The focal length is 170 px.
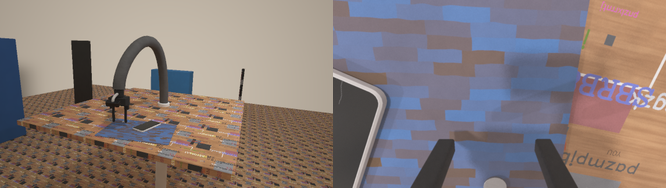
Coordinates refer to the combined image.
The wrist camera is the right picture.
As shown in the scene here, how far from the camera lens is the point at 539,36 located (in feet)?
0.385

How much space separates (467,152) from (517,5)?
0.117 metres

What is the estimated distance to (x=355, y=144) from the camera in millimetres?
131

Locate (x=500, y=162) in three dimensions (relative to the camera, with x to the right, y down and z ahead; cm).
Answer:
(0.1, 5.8, 14.7)

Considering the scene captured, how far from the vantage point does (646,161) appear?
0.151 meters

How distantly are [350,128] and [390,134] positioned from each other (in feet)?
0.085

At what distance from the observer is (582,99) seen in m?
0.134

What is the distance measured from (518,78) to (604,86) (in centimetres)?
6.6

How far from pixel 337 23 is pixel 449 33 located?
73mm

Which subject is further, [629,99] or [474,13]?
[629,99]

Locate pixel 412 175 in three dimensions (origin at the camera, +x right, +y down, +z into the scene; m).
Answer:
(-0.075, 0.071, 0.150)

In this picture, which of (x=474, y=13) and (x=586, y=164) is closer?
(x=474, y=13)

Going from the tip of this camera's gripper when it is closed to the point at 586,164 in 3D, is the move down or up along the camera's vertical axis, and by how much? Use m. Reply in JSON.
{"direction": "down", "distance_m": 0.026}

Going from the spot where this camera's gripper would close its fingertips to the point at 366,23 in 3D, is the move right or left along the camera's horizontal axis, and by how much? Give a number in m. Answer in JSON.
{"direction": "left", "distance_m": 0.084}

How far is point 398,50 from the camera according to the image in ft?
0.391

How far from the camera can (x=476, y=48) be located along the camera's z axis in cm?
11.9

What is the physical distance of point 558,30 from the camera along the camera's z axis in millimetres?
116

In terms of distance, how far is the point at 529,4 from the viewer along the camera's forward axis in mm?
111

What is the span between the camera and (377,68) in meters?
0.123

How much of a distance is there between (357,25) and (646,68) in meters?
0.204

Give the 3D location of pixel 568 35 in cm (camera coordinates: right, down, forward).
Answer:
(4.7, -4.0, 11.7)

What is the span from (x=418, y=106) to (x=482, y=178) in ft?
0.271

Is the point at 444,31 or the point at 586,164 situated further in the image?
the point at 586,164

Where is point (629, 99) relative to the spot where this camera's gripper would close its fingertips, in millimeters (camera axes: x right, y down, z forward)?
(104, -31, 13)

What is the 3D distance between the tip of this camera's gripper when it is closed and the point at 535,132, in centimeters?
3.7
